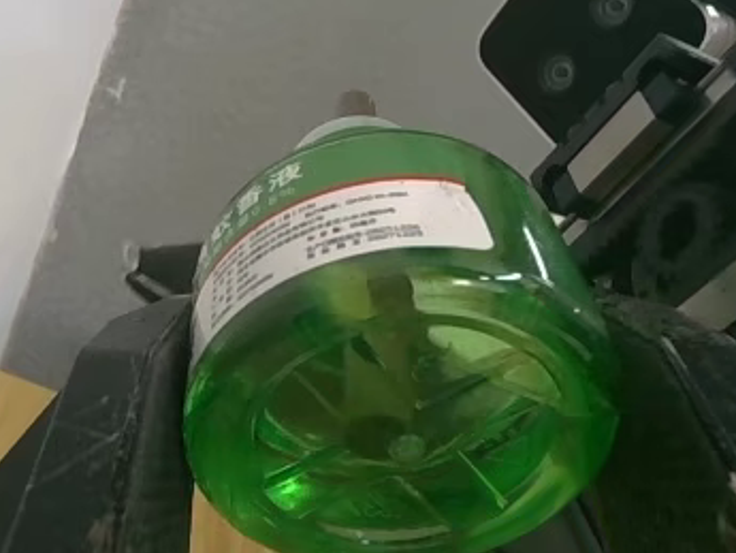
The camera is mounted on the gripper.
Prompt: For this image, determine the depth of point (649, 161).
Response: 0.13 metres

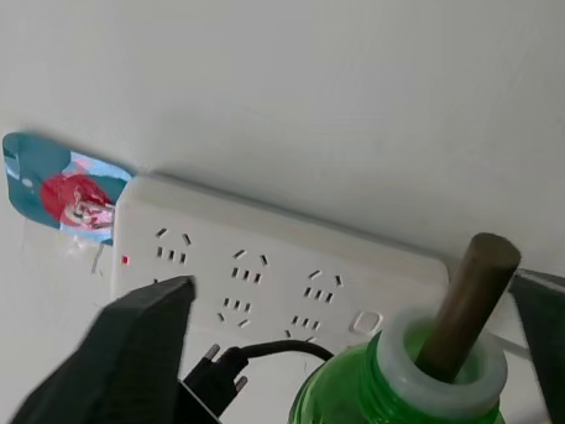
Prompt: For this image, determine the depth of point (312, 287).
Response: 0.28 metres

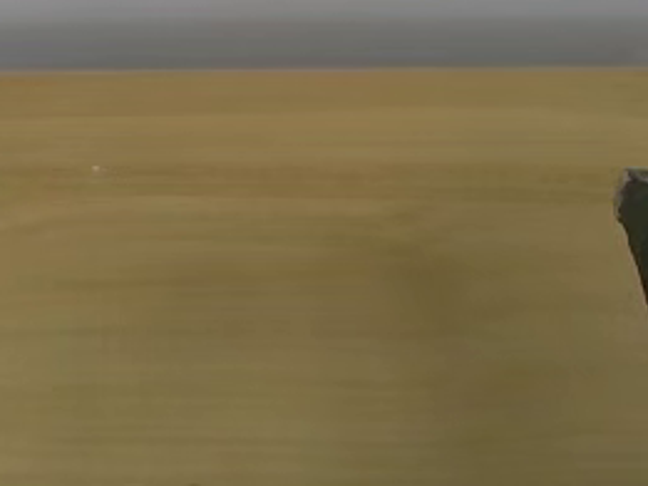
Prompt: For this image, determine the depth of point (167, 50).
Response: 0.25 metres

